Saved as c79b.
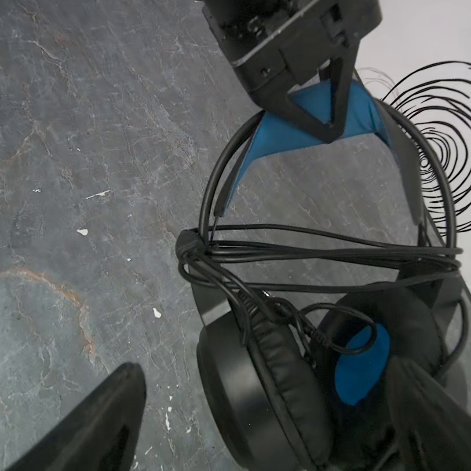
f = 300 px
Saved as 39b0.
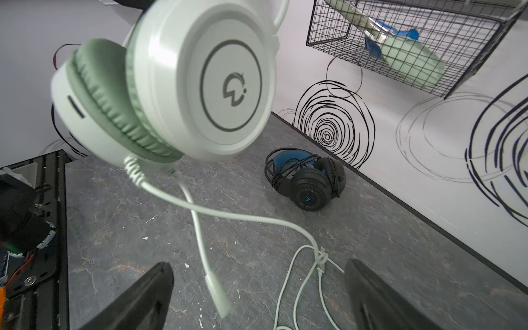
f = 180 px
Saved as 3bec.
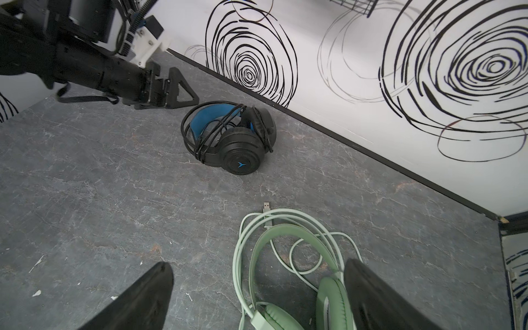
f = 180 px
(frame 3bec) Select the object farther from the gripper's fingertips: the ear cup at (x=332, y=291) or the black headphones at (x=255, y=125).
black headphones
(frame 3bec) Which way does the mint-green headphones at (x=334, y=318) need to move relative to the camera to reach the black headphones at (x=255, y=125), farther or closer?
farther
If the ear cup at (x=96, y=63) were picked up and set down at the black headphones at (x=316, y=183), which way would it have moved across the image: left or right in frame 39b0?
right
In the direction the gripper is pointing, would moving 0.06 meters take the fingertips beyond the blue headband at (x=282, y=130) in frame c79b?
nope
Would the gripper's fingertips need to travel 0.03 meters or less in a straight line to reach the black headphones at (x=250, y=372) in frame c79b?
nope
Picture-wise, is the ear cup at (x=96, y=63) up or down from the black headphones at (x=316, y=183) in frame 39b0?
up
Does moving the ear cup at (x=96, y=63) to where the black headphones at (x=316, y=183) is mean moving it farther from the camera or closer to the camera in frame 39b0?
farther
